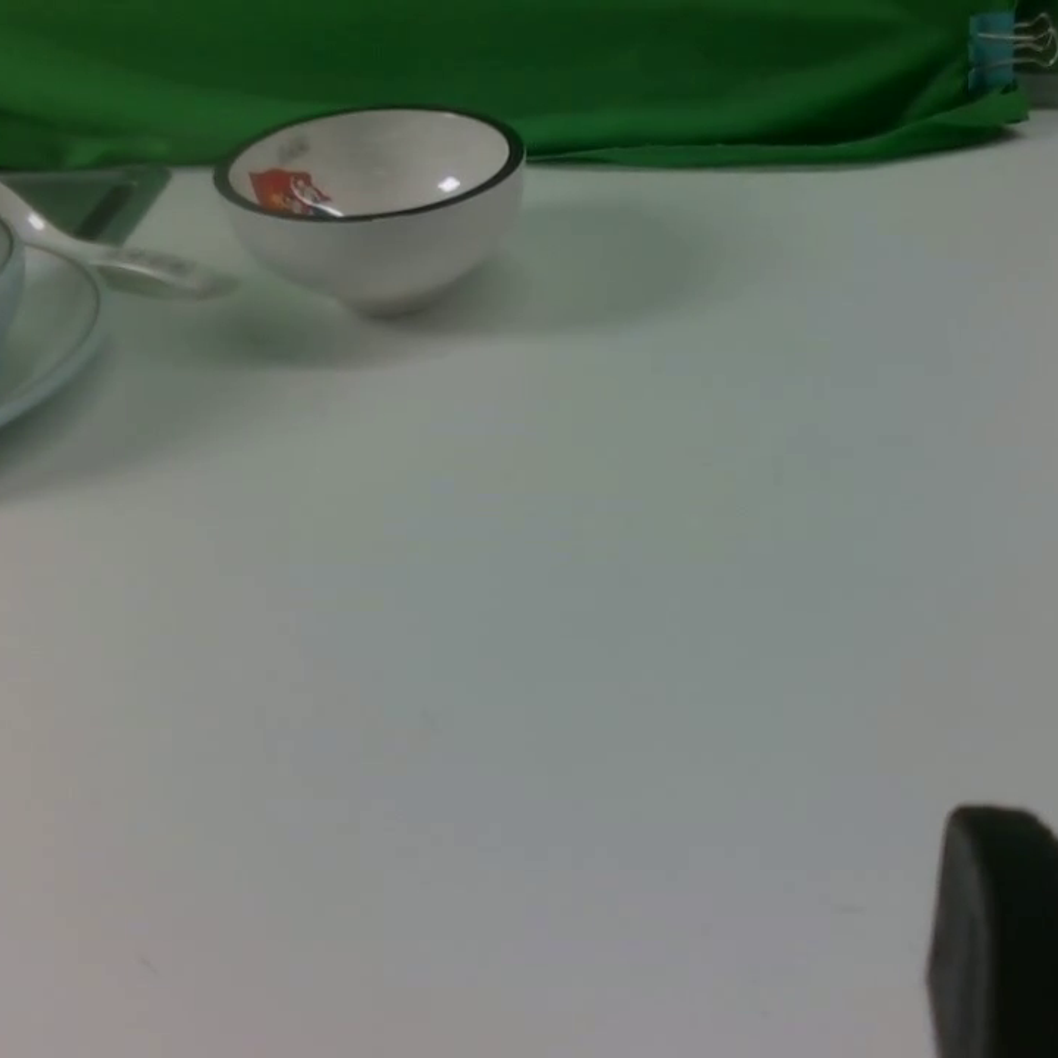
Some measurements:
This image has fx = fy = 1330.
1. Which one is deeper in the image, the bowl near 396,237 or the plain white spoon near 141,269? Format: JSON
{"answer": "plain white spoon"}
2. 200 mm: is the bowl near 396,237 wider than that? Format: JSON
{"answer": false}
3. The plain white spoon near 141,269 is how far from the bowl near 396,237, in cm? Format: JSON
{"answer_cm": 13.2}
